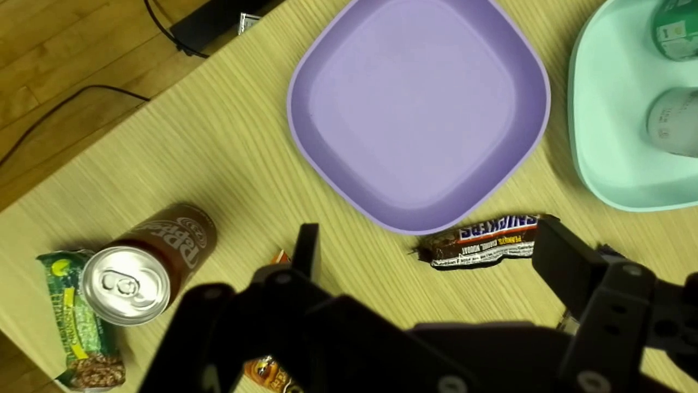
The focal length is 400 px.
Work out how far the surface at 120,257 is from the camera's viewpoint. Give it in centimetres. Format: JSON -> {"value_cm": 23.3}
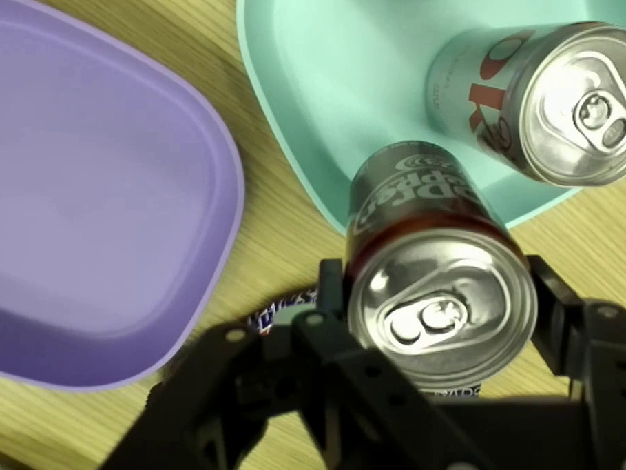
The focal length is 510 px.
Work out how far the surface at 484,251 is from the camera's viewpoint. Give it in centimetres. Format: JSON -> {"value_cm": 13.9}
